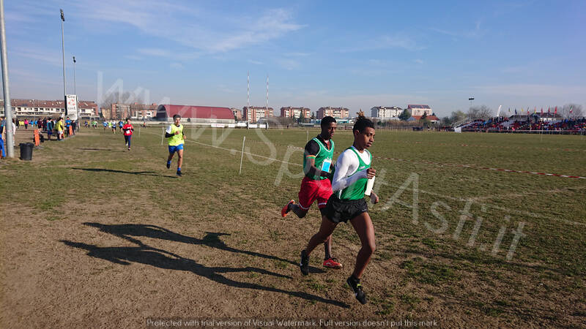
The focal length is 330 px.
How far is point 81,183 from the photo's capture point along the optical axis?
10.3m

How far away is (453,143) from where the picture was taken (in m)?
33.1

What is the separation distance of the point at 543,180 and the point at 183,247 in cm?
1261

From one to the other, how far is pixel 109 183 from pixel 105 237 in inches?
218

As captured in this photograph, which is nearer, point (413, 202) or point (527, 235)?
point (527, 235)

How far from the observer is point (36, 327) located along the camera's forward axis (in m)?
3.16

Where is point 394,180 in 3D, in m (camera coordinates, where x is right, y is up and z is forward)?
(3.55, -0.58, 11.42)

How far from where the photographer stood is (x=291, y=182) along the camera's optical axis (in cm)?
1123

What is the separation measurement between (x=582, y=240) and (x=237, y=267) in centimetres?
606

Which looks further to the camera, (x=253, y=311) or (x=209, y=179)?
(x=209, y=179)

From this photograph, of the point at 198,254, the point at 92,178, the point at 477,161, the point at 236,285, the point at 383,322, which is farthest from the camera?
the point at 477,161

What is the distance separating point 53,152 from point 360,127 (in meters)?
20.9

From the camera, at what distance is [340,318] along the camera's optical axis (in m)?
3.47

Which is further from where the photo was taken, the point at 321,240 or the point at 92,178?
the point at 92,178

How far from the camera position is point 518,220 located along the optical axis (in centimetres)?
697

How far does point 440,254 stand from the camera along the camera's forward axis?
520 cm

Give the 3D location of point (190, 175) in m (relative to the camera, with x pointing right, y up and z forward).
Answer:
(-3.75, -0.42, 11.98)

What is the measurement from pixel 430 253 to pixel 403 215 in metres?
2.15

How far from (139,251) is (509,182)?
38.5 ft

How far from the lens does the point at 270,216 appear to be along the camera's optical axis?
7.17 meters

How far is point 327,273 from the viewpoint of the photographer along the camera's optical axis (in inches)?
179

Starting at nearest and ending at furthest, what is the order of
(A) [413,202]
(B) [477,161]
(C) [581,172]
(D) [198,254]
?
(D) [198,254] → (A) [413,202] → (C) [581,172] → (B) [477,161]

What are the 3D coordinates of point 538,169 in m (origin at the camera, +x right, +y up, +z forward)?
(10.94, -0.24, 14.55)
